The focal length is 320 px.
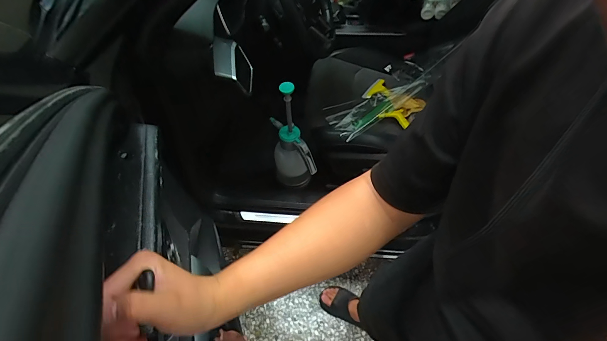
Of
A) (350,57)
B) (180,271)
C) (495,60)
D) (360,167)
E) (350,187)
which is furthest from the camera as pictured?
(350,57)

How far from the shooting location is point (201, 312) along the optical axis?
0.841ft

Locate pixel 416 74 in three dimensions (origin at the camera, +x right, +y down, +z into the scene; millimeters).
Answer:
(427, -364, 1193)

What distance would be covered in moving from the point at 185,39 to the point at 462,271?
650 millimetres

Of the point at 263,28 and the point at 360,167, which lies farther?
the point at 360,167

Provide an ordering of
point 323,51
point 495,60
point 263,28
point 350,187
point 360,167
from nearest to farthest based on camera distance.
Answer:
point 495,60 → point 350,187 → point 263,28 → point 323,51 → point 360,167

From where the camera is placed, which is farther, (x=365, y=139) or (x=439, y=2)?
(x=439, y=2)

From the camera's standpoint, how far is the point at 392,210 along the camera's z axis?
0.353 metres

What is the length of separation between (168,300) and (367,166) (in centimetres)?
85.9

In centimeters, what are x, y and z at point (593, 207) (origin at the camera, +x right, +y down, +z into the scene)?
(16.5, 2.1, 18.0)

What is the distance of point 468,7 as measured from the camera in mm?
1067

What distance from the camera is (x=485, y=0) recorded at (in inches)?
42.31

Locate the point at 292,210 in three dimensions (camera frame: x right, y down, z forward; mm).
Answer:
(-39, 139, 1086)

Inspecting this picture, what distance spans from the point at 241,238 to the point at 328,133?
48.0cm

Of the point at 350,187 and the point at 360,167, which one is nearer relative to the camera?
the point at 350,187

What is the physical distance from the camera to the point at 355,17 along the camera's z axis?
45.92 inches

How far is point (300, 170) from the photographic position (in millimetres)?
1135

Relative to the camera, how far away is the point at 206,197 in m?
1.108

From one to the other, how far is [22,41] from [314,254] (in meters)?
0.715

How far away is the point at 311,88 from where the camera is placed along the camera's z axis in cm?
114.5

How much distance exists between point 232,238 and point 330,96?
0.626 m

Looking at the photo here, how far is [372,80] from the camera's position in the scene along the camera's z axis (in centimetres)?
120.7

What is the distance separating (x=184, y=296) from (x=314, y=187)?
84.9cm
